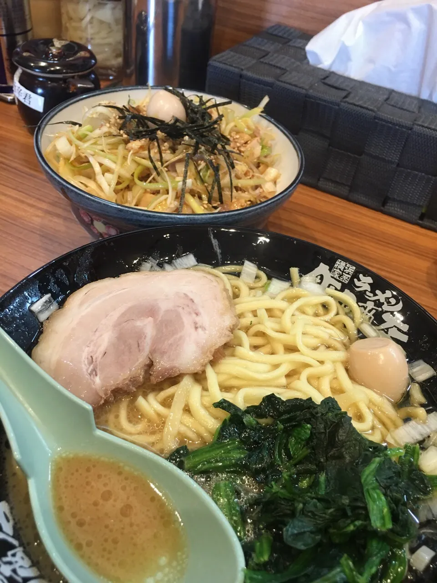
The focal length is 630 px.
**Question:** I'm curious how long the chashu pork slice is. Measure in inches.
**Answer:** Maybe 3.8in.

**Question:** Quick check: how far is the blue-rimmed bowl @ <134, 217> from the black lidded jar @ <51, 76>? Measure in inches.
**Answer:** Roughly 6.8in in a straight line.

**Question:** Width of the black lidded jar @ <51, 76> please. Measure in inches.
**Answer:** I'd say 2.5in.

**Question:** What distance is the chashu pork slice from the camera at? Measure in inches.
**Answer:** 11.6in.

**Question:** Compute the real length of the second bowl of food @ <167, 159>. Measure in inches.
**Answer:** 6.3in or so.

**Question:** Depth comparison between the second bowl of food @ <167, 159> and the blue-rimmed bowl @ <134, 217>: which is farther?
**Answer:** I think the second bowl of food.

